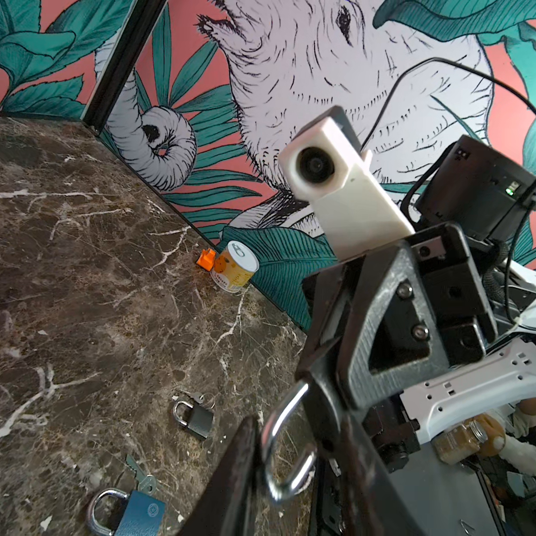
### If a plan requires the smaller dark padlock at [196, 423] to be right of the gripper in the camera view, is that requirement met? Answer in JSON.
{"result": "no"}

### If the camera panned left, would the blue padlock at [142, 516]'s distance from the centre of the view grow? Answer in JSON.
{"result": "no"}

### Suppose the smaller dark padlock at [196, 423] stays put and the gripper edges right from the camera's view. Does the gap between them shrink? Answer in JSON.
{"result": "no"}

